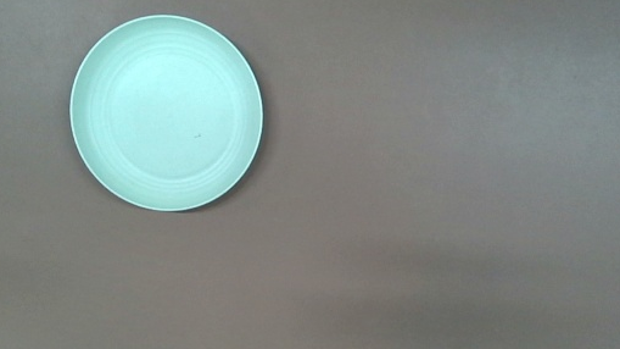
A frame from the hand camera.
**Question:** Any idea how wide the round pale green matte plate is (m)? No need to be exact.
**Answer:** Approx. 0.23m

